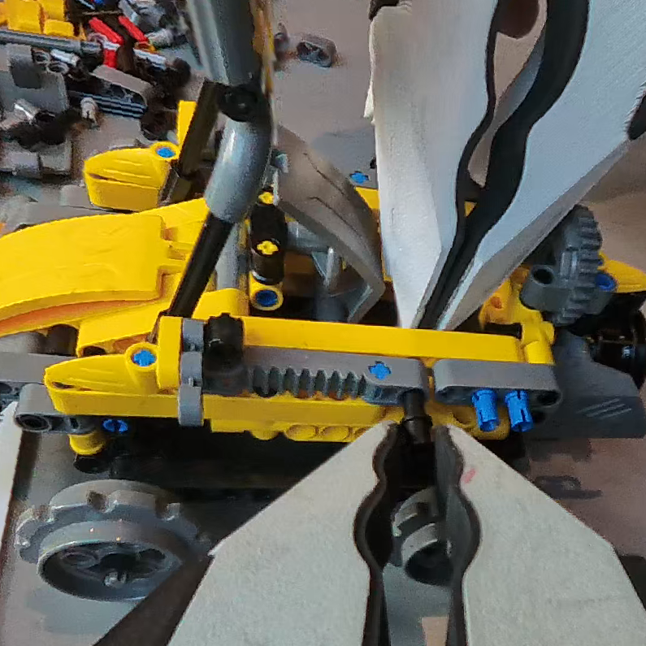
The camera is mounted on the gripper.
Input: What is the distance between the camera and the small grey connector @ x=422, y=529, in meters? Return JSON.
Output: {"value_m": 0.144}
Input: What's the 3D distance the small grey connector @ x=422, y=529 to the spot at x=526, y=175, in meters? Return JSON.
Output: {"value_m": 0.082}
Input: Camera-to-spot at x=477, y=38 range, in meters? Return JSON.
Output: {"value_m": 0.145}
